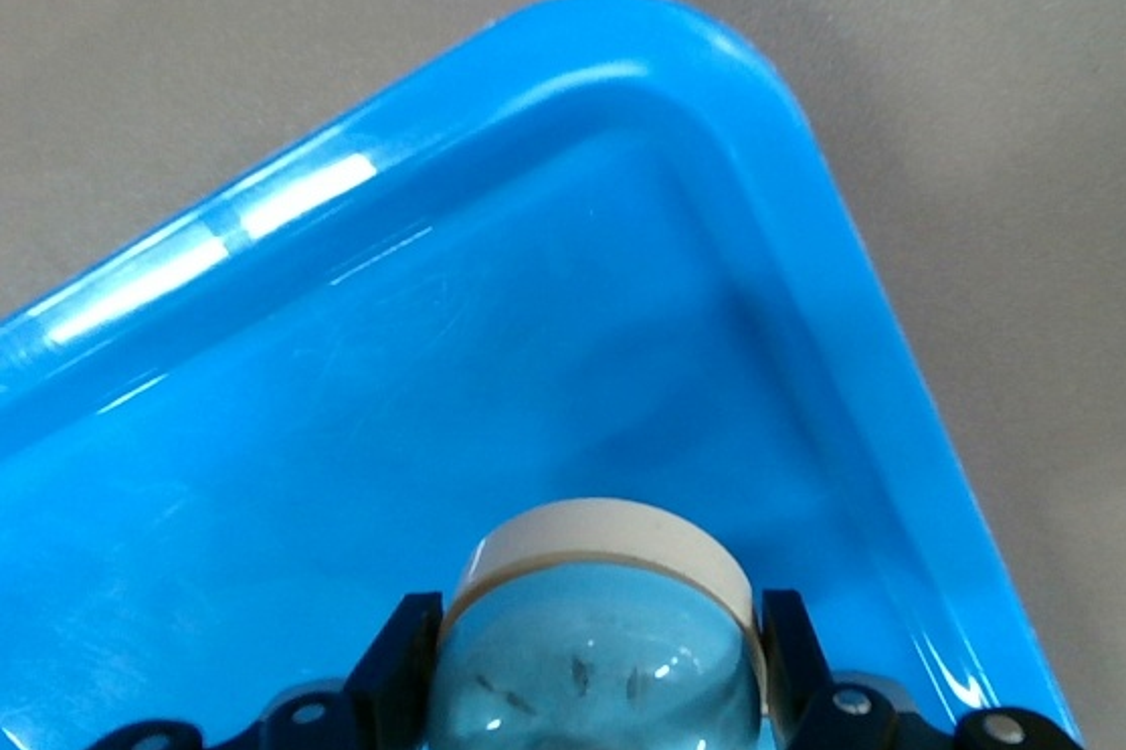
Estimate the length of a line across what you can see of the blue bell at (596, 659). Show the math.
Real span ≈ 5.5 cm
Edges: (437, 659), (765, 659)
Apparent span = 765 - 437 = 328 px
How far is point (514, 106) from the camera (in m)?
0.128
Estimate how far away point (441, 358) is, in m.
0.178
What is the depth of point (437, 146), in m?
0.133
